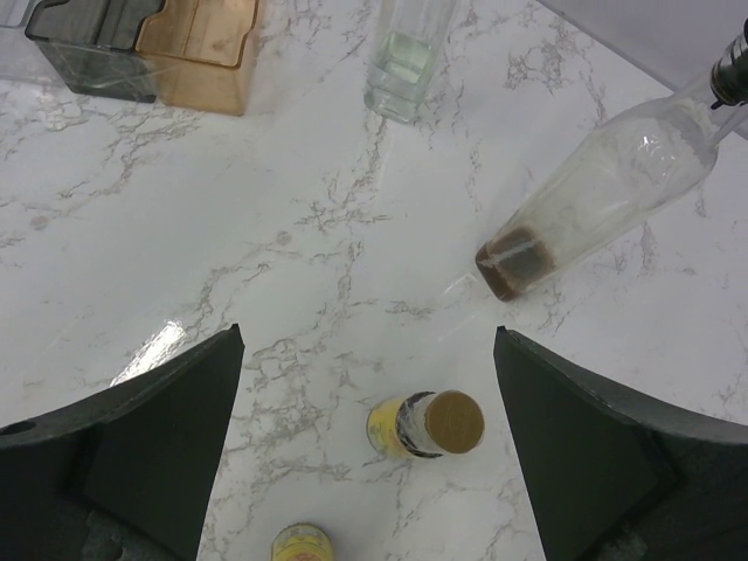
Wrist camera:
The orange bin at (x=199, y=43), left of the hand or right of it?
Easy: left.
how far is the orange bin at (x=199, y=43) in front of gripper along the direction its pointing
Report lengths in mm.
Around 382 millimeters to go.
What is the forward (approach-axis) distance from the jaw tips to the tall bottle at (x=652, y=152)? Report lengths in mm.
Something like 112 millimeters.
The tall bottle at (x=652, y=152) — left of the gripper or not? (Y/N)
N
